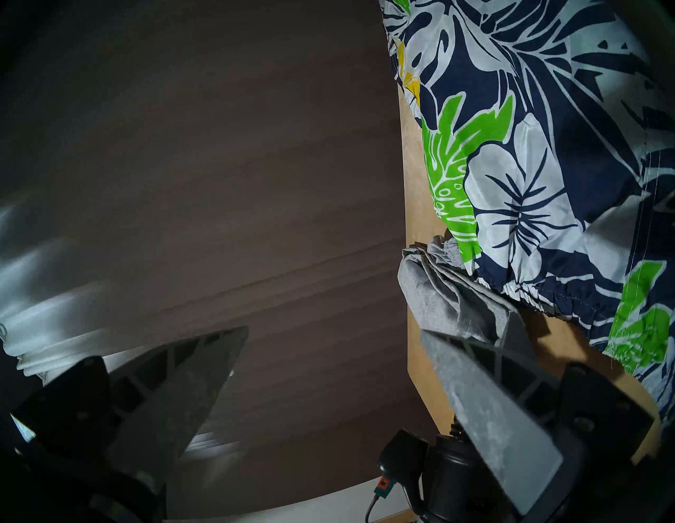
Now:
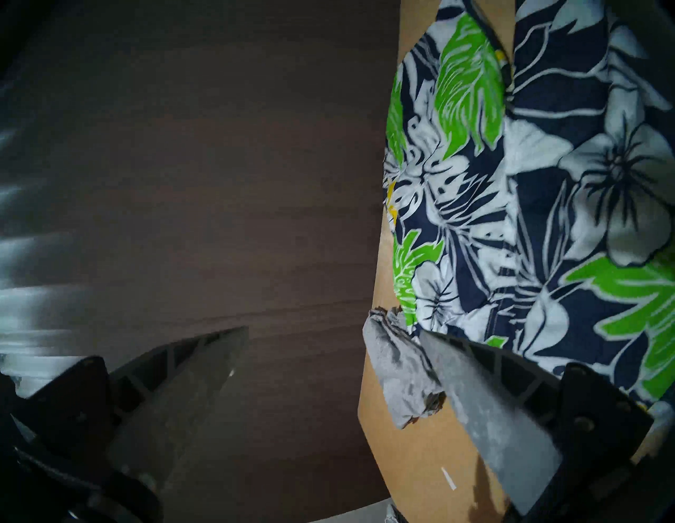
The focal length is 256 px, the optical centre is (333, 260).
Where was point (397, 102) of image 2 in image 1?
out of view
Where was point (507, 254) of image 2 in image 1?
[647, 83]
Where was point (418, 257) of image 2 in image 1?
[470, 140]
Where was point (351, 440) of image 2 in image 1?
[407, 385]
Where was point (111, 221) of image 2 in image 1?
[103, 208]
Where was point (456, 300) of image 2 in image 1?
[558, 200]
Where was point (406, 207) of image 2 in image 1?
[432, 64]
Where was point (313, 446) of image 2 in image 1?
[370, 395]
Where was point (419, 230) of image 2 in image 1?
[462, 93]
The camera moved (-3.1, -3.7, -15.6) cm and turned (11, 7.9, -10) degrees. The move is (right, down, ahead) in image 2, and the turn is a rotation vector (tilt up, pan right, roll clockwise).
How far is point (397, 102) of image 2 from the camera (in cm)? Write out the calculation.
Same point in image 1: out of view, so can't triangulate
Depth: about 39.5 cm
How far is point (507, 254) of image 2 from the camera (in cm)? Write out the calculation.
Same point in image 1: (647, 83)
Lens distortion: too large to triangulate
Depth: about 24.4 cm
